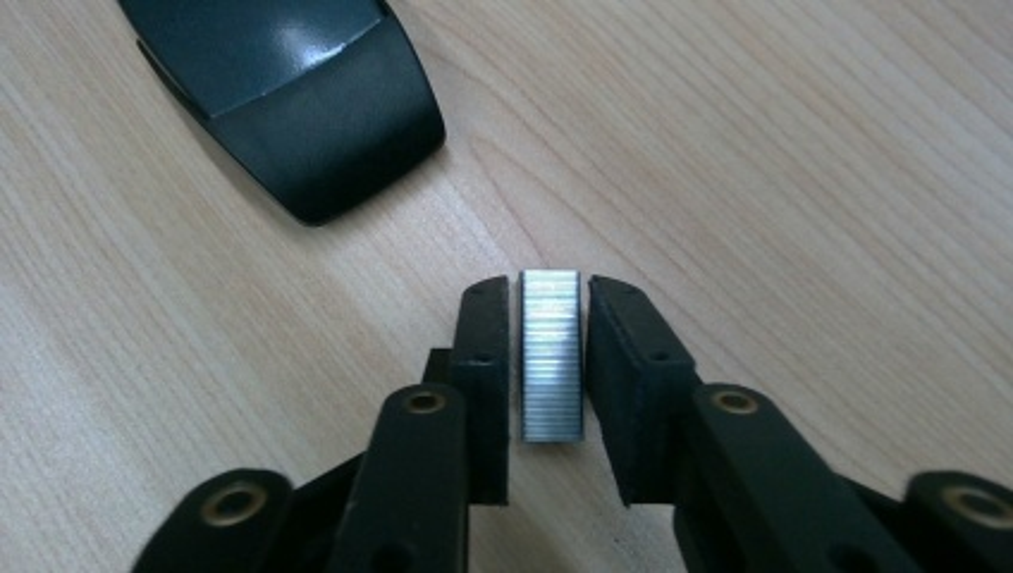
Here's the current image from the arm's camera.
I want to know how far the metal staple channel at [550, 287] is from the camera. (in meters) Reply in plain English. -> The metal staple channel at [550, 287] appears at a camera distance of 0.095 meters.
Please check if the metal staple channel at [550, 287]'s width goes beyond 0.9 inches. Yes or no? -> no
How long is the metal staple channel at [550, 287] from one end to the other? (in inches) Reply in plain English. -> The maximum extent of the metal staple channel at [550, 287] is roughly 1.2 inches.
